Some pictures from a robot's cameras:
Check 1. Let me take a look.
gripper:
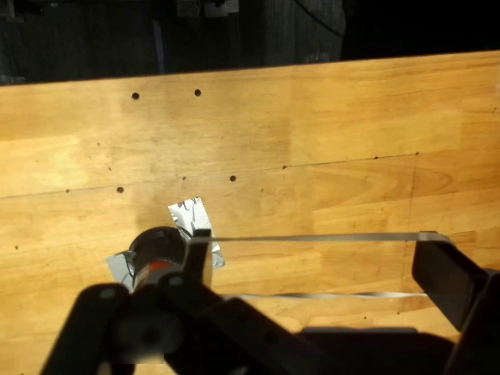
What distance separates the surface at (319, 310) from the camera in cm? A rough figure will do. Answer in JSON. {"value_cm": 67}
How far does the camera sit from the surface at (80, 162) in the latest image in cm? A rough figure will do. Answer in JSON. {"value_cm": 51}
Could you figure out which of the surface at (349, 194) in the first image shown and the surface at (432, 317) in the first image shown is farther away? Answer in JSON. {"value": "surface at (432, 317) in the first image shown"}
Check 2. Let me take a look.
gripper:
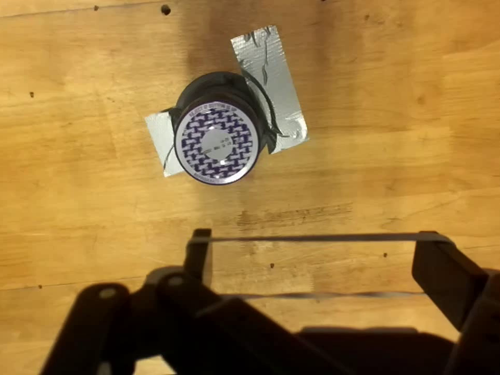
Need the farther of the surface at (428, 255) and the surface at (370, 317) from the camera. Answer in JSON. {"value": "surface at (370, 317)"}
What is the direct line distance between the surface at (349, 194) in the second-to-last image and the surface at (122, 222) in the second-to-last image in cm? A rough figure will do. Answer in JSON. {"value_cm": 34}
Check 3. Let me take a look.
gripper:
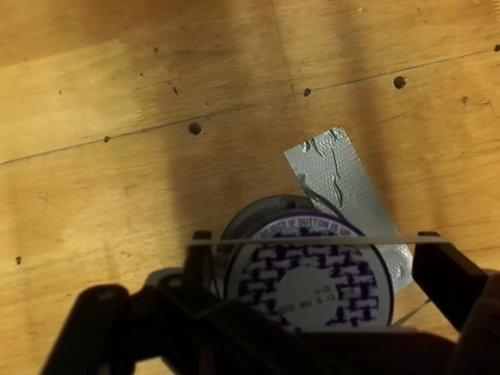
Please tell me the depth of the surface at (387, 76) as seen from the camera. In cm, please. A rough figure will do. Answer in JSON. {"value_cm": 29}
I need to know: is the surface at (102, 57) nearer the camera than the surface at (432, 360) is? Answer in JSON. {"value": false}
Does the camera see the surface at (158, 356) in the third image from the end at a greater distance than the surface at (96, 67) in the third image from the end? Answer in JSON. {"value": false}
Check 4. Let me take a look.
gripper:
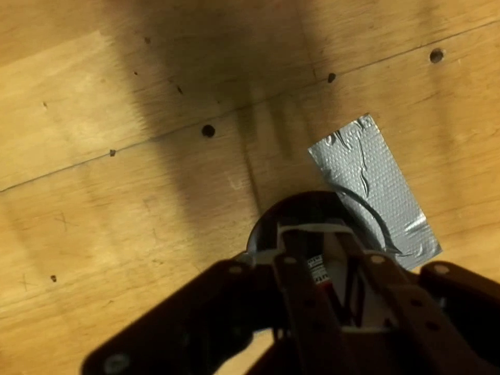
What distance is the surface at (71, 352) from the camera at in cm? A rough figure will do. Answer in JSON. {"value_cm": 32}
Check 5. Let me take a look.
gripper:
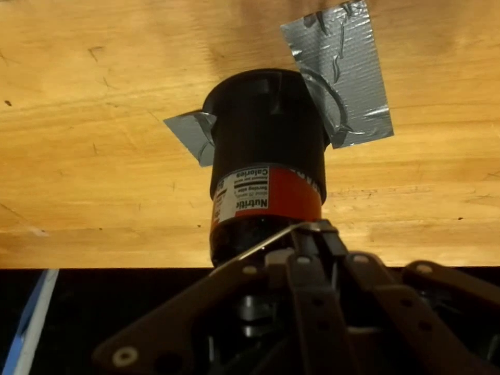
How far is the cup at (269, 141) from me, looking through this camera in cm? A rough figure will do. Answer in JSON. {"value_cm": 25}
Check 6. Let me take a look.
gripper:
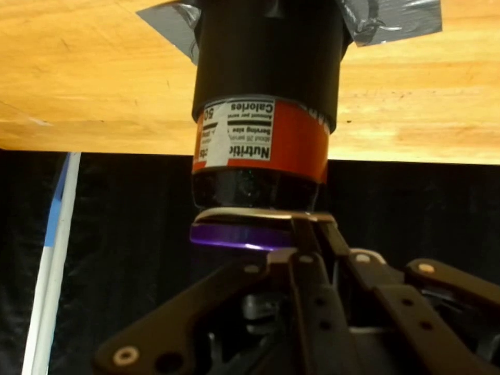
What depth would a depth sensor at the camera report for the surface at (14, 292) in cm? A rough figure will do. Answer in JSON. {"value_cm": 87}
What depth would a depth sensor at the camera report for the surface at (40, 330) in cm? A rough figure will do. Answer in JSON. {"value_cm": 89}
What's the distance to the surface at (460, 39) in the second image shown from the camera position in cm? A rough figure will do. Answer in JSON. {"value_cm": 40}
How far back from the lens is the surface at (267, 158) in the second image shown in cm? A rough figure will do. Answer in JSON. {"value_cm": 43}
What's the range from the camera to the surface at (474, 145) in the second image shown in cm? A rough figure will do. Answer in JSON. {"value_cm": 43}
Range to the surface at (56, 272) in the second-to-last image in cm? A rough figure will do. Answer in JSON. {"value_cm": 91}
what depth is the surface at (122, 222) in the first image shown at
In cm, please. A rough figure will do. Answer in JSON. {"value_cm": 55}
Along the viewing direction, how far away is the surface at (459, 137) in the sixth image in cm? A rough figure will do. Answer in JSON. {"value_cm": 41}
